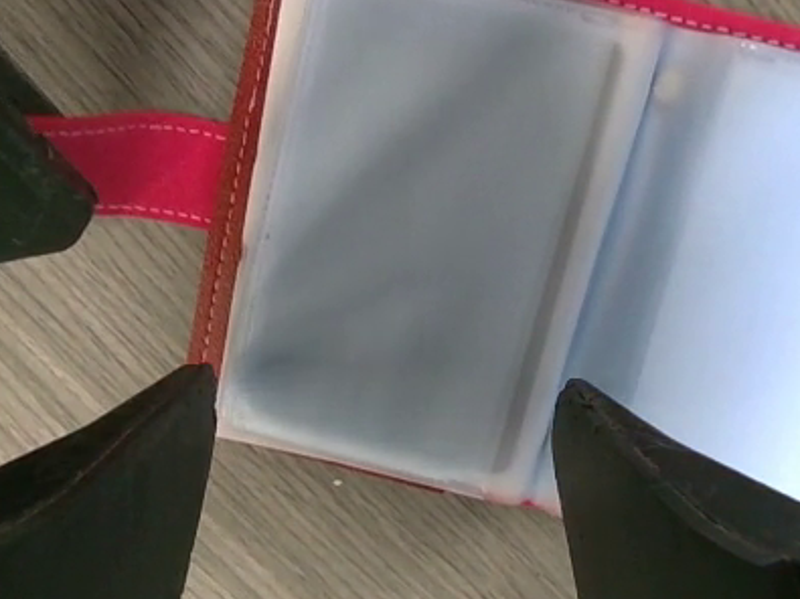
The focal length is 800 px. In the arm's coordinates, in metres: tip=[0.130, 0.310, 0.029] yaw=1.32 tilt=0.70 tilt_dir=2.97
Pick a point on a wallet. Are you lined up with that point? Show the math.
Wallet: pixel (501, 177)
Spot straight below the gripper: (382, 383)
Gap right in the image ≈ 0.023 m
Gap up in the image ≈ 0.040 m
Image right, in the arm's axes = (cos(yaw), sin(yaw)) = (cos(1.32), sin(1.32)) = (0.248, 0.969)
Image up, in the arm's axes = (-sin(yaw), cos(yaw)) = (-0.969, 0.248)
Move = gap right × image right + gap up × image up = 0.023 × (0.248, 0.969) + 0.040 × (-0.969, 0.248) = (-0.033, 0.032) m
Goal = tip + move = (0.130, 0.310) + (-0.033, 0.032) = (0.097, 0.342) m
Distance to move = √((-0.033)² + 0.032²) = 0.046 m
Lined up (within 0.02 m)? 0.046 ≥ 0.02, so no
